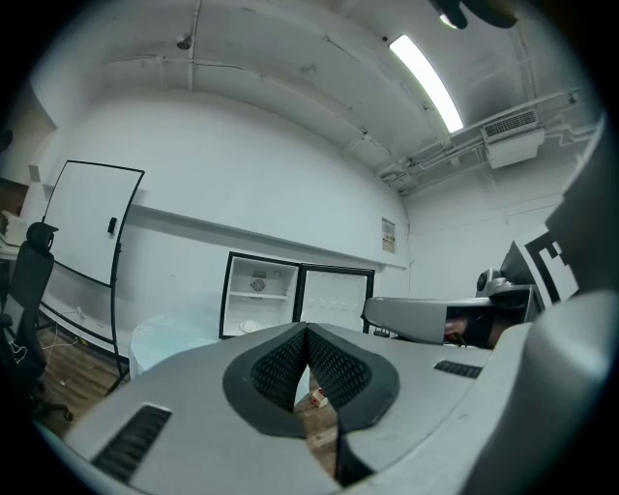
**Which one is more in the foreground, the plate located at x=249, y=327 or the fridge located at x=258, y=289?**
In the comparison between the plate located at x=249, y=327 and the fridge located at x=258, y=289, the closer to the camera is the plate.

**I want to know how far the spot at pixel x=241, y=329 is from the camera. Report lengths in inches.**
The spot at pixel x=241, y=329 has a depth from the camera of 28.1 in.

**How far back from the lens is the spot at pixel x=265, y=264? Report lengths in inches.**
In camera coordinates, the spot at pixel x=265, y=264 has a depth of 31.5 in.

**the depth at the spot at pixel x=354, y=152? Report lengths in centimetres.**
The spot at pixel x=354, y=152 has a depth from the camera of 200.9 cm.

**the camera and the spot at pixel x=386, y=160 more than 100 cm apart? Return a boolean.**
true

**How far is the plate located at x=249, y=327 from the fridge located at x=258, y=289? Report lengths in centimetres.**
Measured in 3D, the distance from the plate located at x=249, y=327 to the fridge located at x=258, y=289 is 25.9 cm.

